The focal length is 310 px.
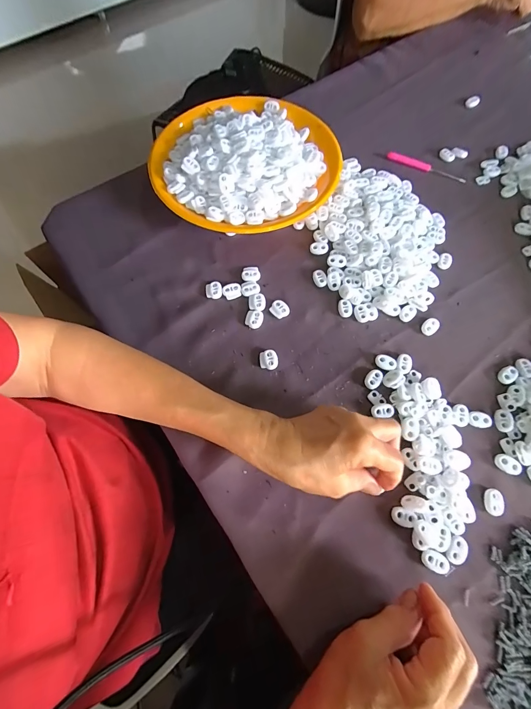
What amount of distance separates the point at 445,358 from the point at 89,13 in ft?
8.107

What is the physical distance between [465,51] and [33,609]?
95.1 cm

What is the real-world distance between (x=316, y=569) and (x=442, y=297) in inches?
12.57

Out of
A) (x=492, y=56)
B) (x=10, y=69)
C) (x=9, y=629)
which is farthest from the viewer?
(x=10, y=69)

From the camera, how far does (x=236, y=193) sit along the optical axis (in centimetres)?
37.3

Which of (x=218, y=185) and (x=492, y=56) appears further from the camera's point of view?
(x=492, y=56)

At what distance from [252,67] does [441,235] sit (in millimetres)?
801

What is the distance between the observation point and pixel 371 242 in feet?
1.260

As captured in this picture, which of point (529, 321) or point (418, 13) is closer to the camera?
point (529, 321)

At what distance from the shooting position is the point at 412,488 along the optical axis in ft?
0.954

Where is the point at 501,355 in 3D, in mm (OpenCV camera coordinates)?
(258, 2, 343)

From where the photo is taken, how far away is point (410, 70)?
0.537 metres

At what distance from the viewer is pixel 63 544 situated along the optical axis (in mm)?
240

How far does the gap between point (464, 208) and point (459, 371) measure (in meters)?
0.243

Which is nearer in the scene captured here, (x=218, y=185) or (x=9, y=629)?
(x=9, y=629)

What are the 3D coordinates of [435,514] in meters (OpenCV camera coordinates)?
(0.151, 0.142, 0.278)

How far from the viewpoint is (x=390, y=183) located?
43.0cm

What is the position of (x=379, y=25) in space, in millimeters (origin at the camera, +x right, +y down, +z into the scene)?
(218, -630, 602)

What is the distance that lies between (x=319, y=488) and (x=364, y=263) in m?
0.264

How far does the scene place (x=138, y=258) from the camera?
1.280ft

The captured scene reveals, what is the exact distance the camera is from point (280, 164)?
1.265ft

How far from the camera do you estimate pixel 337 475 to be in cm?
23.9

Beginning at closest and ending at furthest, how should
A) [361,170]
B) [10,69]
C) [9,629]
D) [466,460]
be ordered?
[9,629]
[466,460]
[361,170]
[10,69]
